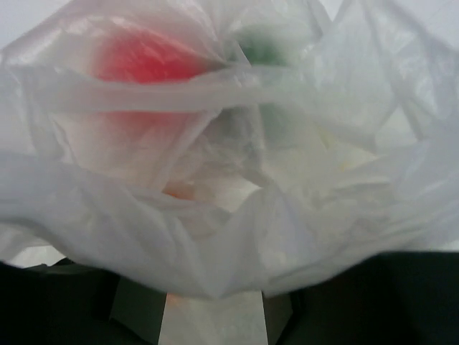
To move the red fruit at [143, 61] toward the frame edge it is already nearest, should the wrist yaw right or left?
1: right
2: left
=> 1
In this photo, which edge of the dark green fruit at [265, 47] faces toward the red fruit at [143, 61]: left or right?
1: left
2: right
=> 1
